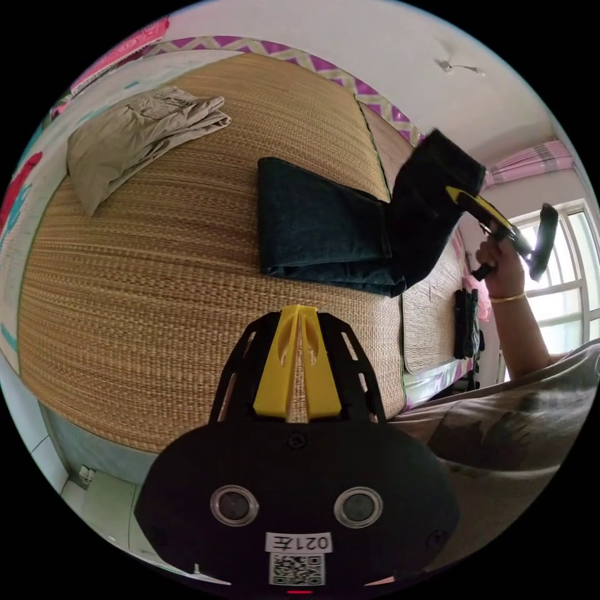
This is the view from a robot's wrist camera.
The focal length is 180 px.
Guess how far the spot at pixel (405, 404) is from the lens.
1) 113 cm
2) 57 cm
2
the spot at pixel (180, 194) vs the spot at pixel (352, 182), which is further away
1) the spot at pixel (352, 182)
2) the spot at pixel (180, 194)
1
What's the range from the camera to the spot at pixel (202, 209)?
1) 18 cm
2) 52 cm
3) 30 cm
3
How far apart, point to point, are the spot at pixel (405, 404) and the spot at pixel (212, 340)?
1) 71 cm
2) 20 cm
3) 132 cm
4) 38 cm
1
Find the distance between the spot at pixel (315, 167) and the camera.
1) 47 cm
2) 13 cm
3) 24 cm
1
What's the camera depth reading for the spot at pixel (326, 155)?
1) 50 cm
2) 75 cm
1
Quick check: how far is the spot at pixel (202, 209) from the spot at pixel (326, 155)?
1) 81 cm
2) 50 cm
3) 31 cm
2
